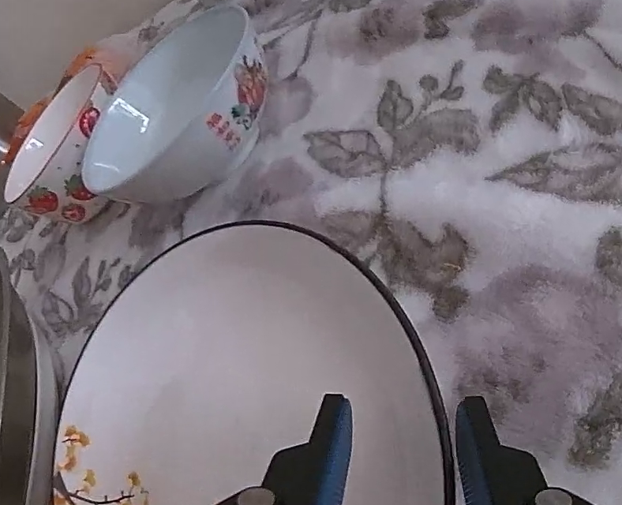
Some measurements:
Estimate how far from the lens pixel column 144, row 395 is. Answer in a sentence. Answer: Pixel column 144, row 395 appears at a camera distance of 20.0 cm.
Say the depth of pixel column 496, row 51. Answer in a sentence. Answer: Pixel column 496, row 51 is at a depth of 18.5 cm.
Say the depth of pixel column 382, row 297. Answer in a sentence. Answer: The z-distance from the camera to pixel column 382, row 297 is 12.9 cm.
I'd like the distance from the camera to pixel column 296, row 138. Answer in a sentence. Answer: Pixel column 296, row 138 sits 22.8 cm from the camera.
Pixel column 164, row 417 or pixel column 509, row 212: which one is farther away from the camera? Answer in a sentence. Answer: Between pixel column 164, row 417 and pixel column 509, row 212, the one lying at greater depth is pixel column 164, row 417.
